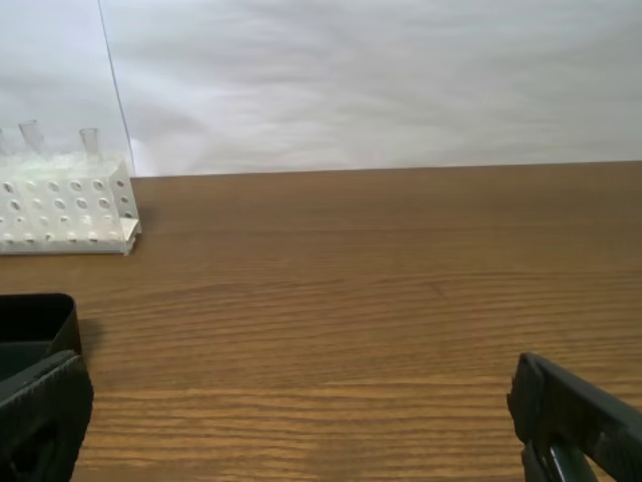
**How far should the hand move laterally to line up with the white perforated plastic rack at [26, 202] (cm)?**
left by 29.0cm

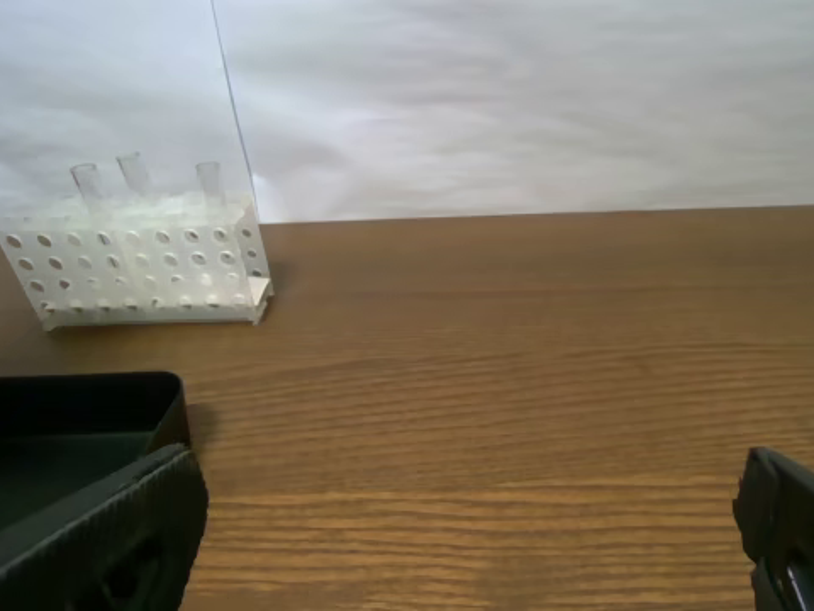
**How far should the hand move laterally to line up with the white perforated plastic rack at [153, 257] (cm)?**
left by 26.8cm

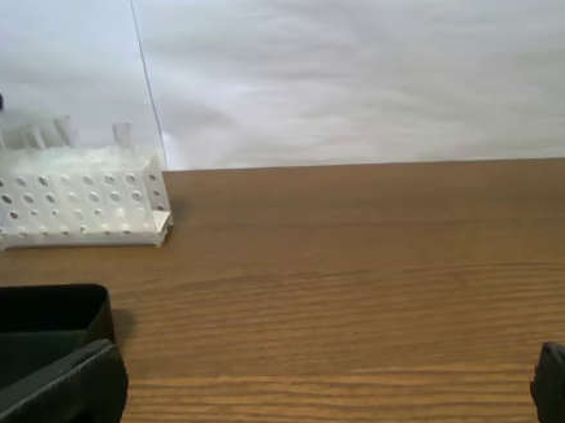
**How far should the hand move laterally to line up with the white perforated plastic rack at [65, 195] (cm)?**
left by 28.7cm

